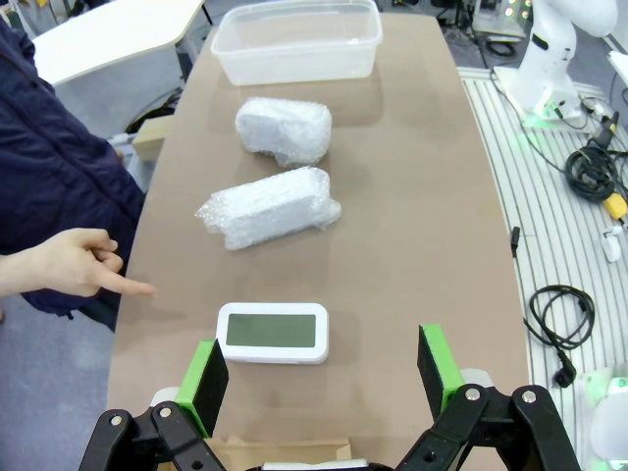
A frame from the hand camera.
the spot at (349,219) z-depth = 52.5 cm.
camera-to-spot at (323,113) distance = 51.9 cm.
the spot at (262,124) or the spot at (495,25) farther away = The spot at (495,25).
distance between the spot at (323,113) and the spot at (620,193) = 73.8 cm.
